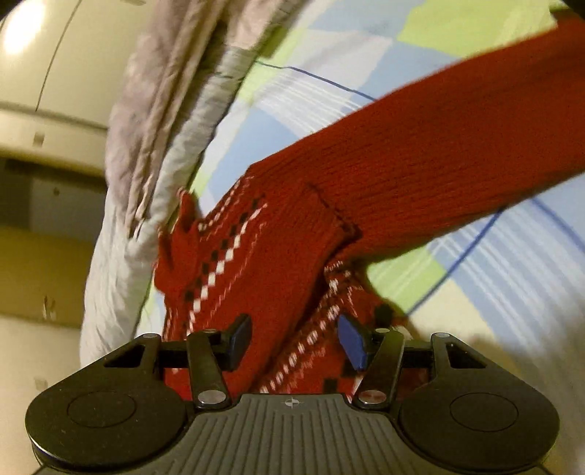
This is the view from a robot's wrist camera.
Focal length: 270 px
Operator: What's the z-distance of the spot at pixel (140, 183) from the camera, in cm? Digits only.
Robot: 45.3
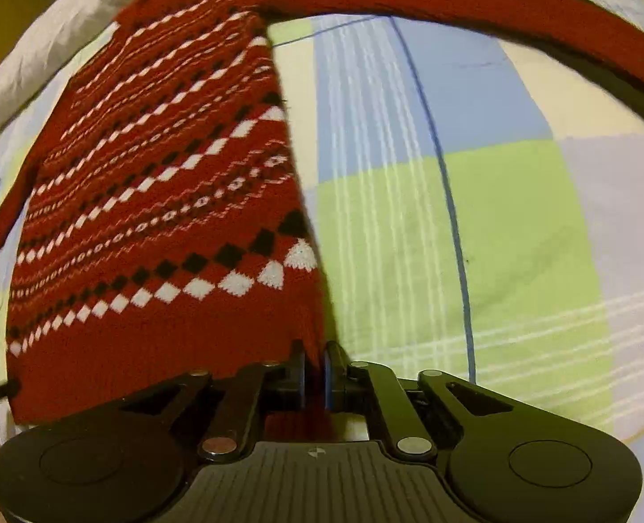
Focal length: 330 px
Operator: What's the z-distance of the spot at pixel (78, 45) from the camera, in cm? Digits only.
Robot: 47.2
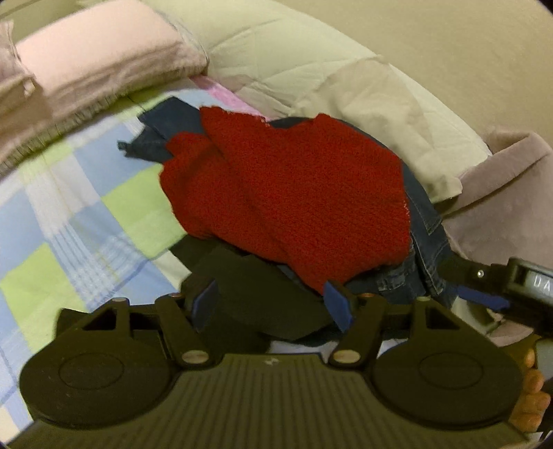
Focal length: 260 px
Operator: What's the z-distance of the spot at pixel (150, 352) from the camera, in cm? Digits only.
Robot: 5.9
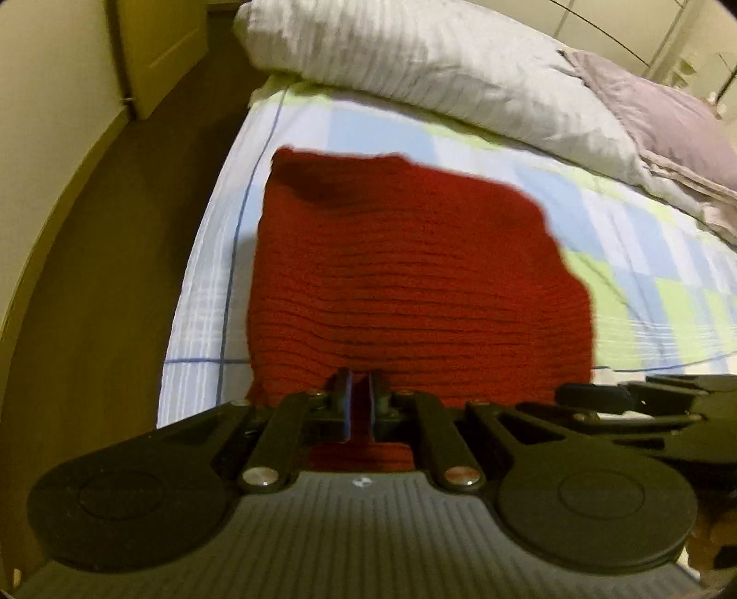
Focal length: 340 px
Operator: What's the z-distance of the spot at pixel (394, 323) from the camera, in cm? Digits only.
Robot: 18.1
